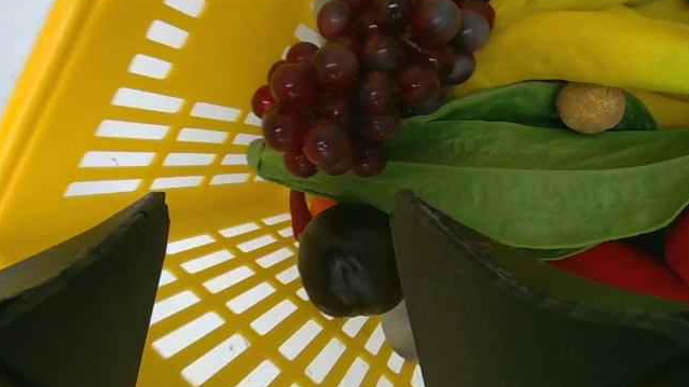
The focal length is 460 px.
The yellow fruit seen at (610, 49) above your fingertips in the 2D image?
Yes.
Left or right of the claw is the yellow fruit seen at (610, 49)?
Right.
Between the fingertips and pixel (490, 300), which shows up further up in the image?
The fingertips.
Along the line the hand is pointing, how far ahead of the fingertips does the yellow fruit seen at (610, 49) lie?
About 0.053m.
